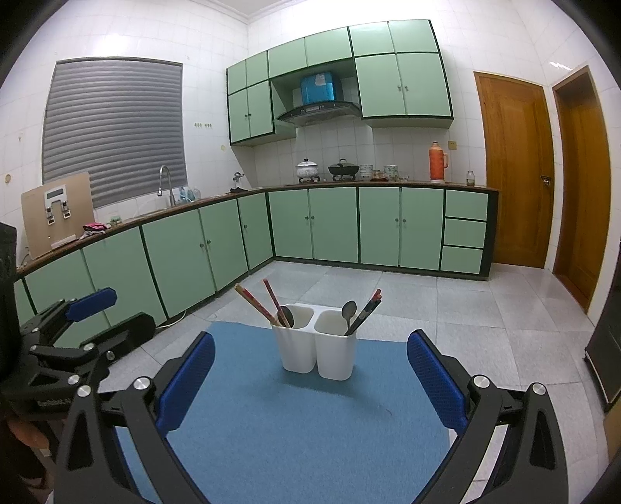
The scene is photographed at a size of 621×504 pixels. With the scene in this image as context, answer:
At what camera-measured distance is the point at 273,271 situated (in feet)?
7.615

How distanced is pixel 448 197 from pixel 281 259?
178.5cm

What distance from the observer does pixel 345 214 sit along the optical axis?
2.068 meters

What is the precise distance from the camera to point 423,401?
0.336 metres

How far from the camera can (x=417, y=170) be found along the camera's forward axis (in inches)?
82.52

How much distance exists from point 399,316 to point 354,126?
196.4 cm

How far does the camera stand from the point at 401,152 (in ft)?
6.884

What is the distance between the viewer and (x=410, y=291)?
5.606ft

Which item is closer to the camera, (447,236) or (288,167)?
(447,236)

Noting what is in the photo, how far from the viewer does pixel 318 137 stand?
7.951ft

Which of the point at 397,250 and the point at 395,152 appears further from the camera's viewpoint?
the point at 395,152

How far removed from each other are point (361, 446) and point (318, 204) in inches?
80.50

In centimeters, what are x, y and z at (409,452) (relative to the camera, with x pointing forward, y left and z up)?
(24.8, -14.7, -27.9)

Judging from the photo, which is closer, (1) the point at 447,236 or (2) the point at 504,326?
(2) the point at 504,326

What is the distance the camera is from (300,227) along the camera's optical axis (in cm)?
232.1

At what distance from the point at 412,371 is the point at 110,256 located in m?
1.544

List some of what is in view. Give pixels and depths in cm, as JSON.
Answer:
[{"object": "dark spoon", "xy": [286, 316], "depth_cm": 44.3}]

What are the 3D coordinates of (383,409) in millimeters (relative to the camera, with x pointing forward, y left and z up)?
(336, -123, -248)
